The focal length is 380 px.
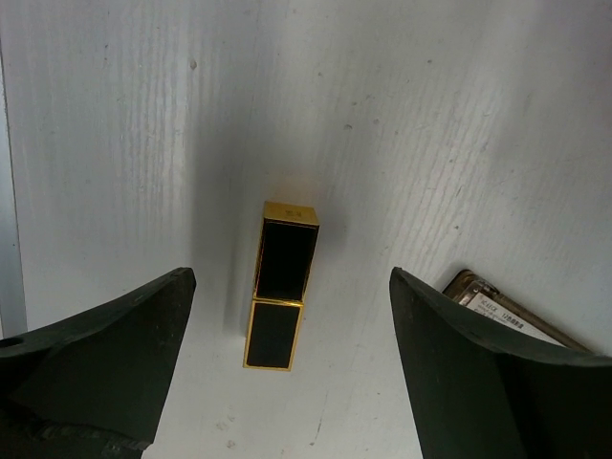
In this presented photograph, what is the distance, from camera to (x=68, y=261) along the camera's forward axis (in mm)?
169

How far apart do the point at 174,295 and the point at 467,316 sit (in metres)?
0.09

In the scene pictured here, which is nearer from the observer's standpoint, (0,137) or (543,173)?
(0,137)

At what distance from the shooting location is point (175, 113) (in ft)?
0.49

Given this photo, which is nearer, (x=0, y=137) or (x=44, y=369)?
(x=44, y=369)

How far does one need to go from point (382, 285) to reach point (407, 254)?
2.0cm

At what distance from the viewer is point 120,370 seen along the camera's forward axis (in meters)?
0.09

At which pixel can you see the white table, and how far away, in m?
[430,115], 0.157 m

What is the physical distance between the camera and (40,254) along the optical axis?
167mm

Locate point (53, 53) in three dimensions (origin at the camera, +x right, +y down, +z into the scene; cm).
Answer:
(-9.5, -6.8, 13.8)

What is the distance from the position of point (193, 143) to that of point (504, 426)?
5.52 inches

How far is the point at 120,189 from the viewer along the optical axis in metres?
0.16

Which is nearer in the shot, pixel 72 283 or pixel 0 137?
pixel 0 137

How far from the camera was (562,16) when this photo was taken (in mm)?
147

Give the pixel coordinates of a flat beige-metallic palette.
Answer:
[502, 316]

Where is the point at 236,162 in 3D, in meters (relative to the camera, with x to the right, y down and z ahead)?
(-0.029, -0.031, 0.159)

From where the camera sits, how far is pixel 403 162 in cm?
16.4

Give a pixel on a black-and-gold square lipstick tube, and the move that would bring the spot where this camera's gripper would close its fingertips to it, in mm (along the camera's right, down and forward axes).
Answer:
[280, 298], offset (-5, 10, 10)

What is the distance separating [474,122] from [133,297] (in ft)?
0.49

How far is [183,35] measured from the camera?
0.457 ft
